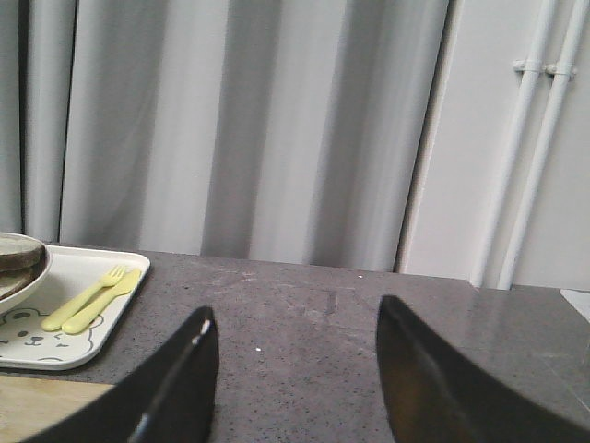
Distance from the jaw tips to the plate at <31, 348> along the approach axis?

28.0 centimeters

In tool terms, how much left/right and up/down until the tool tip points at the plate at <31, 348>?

26.5 centimeters to the left, 21.8 centimeters down

